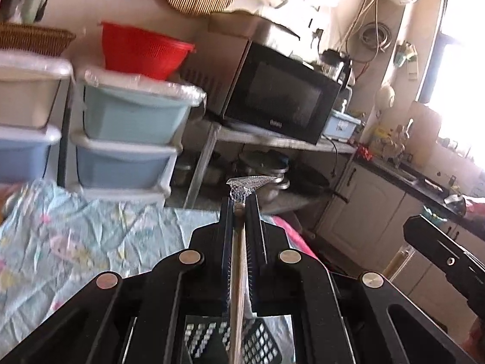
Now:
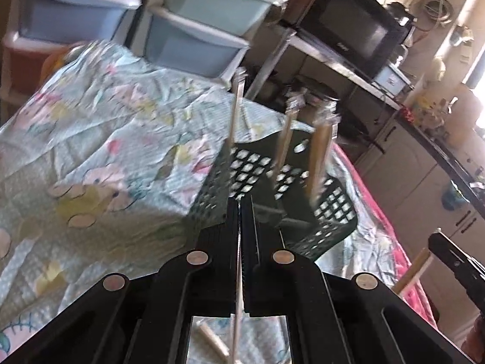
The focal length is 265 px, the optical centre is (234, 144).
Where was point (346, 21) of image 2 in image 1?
[274, 96]
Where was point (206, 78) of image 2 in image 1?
[144, 190]
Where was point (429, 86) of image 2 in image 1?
[382, 114]
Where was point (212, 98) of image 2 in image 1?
[146, 223]
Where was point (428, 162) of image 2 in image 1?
[396, 194]
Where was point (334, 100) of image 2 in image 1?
[282, 172]
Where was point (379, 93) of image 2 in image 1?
[329, 147]
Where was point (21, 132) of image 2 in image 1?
out of view
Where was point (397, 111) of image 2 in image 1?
[353, 154]
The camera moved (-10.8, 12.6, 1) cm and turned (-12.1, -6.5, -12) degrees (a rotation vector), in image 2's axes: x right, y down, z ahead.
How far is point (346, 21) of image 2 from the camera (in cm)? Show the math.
Same point in image 1: (274, 96)
Lens distortion: too large to triangulate
Depth ≈ 76.0 cm
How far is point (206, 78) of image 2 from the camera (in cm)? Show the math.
Same point in image 1: (144, 190)
Lens distortion: too large to triangulate
Depth ≈ 80.0 cm
